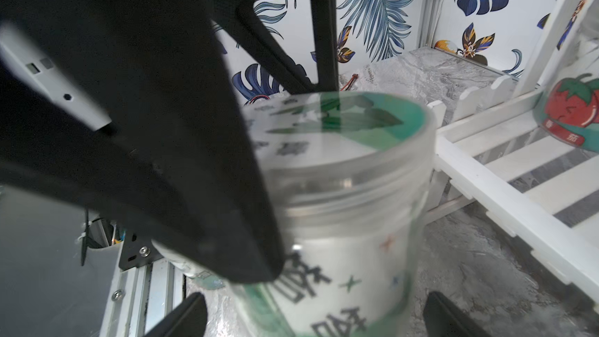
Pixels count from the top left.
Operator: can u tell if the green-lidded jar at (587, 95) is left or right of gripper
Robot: Right
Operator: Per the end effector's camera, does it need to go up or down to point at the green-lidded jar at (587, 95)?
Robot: Up
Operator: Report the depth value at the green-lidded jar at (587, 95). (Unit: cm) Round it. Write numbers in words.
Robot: Seventeen centimetres
